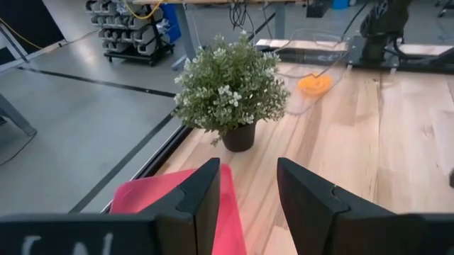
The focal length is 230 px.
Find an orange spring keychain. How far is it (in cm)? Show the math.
Position in the image: (314, 85)
Edges: (298, 84), (331, 84)
Span in pixels = 331 − 298 = 33 px
True span ≈ 8.9 cm
Depth = focal length × true span / span in pixels = 230 × 8.9 / 33 = 62.0 cm
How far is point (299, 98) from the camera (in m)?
0.606
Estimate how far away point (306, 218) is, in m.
0.076
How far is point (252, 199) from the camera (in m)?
0.400
